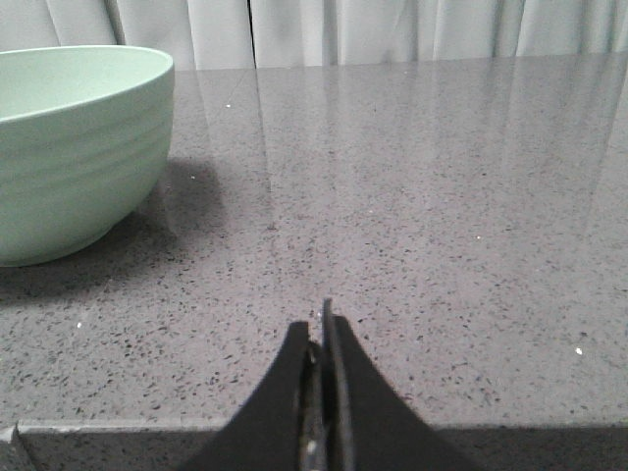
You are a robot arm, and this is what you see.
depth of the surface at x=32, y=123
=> 20.2 centimetres
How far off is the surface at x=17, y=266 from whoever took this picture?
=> 27.0 centimetres
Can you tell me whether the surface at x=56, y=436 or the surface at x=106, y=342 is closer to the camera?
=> the surface at x=56, y=436
